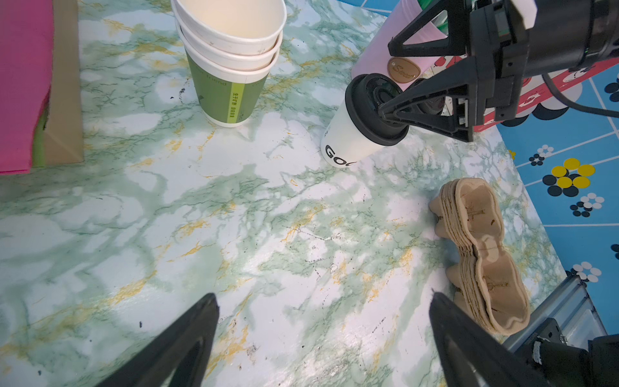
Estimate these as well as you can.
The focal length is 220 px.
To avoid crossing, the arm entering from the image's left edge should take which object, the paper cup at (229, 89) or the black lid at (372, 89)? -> the paper cup
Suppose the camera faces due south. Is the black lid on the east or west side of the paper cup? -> west
